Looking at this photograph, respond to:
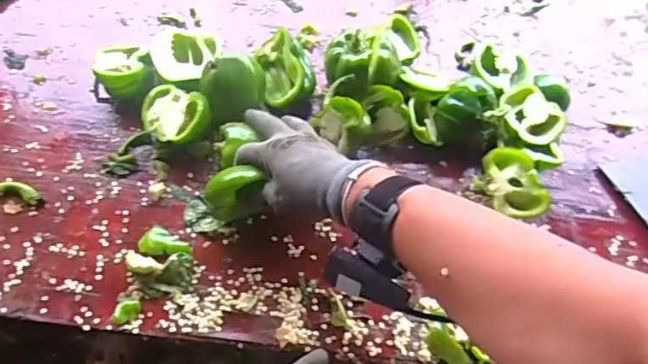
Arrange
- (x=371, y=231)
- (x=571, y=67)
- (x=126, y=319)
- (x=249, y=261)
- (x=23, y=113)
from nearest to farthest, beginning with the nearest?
(x=371, y=231), (x=126, y=319), (x=249, y=261), (x=23, y=113), (x=571, y=67)

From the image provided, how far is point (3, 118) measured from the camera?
520 millimetres

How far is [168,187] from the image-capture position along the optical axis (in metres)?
0.498

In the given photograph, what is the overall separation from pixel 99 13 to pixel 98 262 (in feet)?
1.127

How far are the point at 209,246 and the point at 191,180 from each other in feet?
0.247

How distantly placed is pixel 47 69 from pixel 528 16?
0.621 m

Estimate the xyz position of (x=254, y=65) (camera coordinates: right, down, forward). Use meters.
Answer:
(-0.073, -0.121, 0.517)

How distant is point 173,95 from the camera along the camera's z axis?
0.510m

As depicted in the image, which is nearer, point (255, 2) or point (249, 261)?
point (249, 261)

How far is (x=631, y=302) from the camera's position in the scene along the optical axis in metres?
0.241

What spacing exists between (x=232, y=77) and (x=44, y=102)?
22.0cm

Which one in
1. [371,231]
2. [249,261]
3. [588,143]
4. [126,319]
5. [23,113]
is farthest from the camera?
[588,143]

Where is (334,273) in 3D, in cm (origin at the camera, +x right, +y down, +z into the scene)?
(0.9, 8.5, 47.2)

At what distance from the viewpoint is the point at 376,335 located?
0.443 m

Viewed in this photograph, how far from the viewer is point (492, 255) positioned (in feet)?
0.963

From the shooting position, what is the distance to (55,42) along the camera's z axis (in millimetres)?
587

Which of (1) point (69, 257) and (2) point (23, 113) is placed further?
(2) point (23, 113)

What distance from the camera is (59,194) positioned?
483 mm

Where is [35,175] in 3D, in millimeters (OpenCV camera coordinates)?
(-291, -6, 490)

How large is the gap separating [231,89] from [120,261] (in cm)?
20.2

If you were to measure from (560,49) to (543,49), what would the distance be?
0.86 inches

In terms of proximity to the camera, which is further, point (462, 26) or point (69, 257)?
point (462, 26)

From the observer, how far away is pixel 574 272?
0.263 meters
